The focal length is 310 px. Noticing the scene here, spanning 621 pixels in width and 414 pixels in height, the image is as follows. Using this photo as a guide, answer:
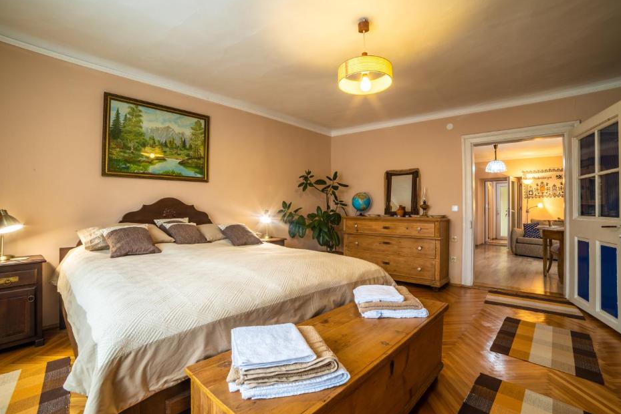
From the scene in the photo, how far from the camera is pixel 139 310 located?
1280mm

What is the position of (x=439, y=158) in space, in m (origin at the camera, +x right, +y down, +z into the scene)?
(1.88, -0.71, 4.46)

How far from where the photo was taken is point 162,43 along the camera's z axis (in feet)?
8.41

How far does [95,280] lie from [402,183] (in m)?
4.14

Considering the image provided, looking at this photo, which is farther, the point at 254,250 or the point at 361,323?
the point at 254,250

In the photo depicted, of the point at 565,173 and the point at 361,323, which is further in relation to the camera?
the point at 565,173

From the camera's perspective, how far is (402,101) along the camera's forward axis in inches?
156

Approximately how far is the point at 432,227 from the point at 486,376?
85.3 inches

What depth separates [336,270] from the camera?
81.9 inches

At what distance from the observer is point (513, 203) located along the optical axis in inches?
322

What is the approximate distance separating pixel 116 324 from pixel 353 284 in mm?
1372

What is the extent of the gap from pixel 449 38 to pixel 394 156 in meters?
2.52

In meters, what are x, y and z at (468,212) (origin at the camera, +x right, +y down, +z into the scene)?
(2.17, 0.07, 4.20)

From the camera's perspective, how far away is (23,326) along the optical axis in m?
2.30

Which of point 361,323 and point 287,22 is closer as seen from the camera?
point 361,323

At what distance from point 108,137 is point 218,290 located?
7.84 ft

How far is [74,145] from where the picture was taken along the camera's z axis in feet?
9.24

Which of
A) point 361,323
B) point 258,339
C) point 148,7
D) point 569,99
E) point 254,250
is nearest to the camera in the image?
point 258,339

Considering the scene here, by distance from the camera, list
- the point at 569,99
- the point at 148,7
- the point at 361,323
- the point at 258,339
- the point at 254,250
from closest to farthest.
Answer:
the point at 258,339
the point at 361,323
the point at 148,7
the point at 254,250
the point at 569,99

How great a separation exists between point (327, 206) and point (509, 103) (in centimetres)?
305

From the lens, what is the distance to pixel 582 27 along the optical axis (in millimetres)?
2297

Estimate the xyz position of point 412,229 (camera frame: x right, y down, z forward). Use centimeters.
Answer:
(137, 30, 411)

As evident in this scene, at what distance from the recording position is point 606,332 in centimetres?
272
